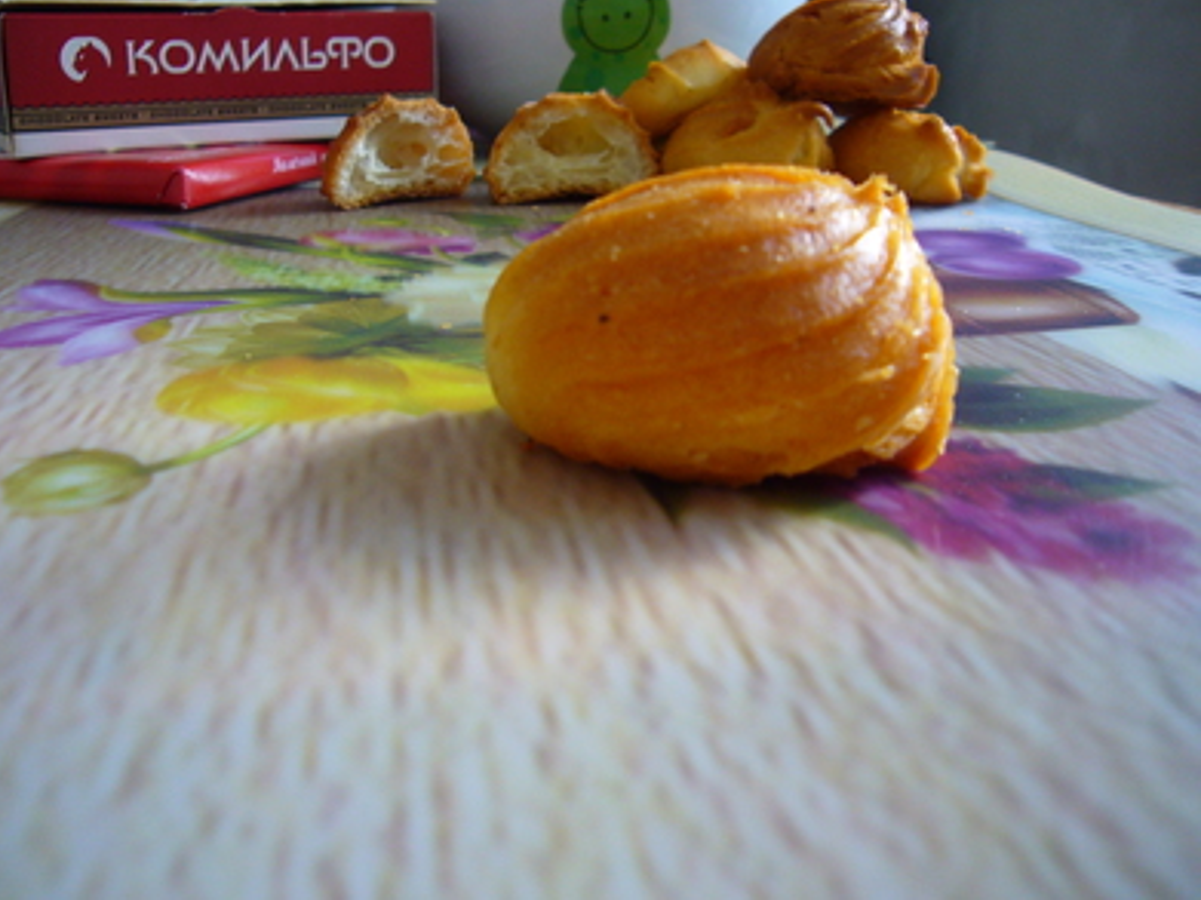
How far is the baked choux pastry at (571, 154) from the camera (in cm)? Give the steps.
Opposite edges: (485, 165), (655, 150)
Actual size ≈ 4.4 cm
Apparent size = √((655 - 485)² + (165 - 150)²) = 171 px
Focal length ≈ 1160 px
Distance from the camera = focal length × actual size / apparent size = 1160 × 4.4 / 171 = 29.8 cm
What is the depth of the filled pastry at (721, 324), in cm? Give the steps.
Opposite edges: (484, 324), (951, 324)
Actual size ≈ 4.9 cm
Apparent size = 951 - 484 = 467 px
Distance from the camera = focal length × actual size / apparent size = 1160 × 4.9 / 467 = 12.2 cm
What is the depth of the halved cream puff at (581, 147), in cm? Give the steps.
Opposite edges: (485, 166), (655, 151)
Actual size ≈ 4.4 cm
Apparent size = √((655 - 485)² + (166 - 151)²) = 171 px
Distance from the camera = focal length × actual size / apparent size = 1160 × 4.4 / 171 = 29.8 cm
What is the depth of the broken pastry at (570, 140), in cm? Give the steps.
Opposite edges: (484, 169), (656, 153)
Actual size ≈ 4.5 cm
Apparent size = √((656 - 484)² + (169 - 153)²) = 173 px
Distance from the camera = focal length × actual size / apparent size = 1160 × 4.5 / 173 = 30.2 cm
